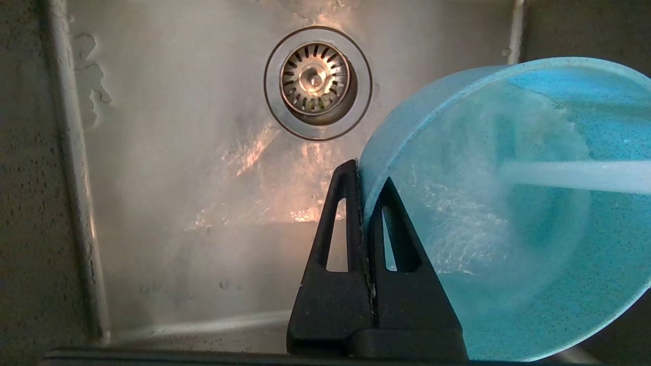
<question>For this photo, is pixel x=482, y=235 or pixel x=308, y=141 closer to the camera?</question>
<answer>Pixel x=482, y=235</answer>
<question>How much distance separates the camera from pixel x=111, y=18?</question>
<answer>26.9 centimeters</answer>
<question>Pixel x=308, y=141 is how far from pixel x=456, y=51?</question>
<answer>17.5 centimeters</answer>
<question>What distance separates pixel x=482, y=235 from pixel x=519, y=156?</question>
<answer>4.5 centimeters</answer>
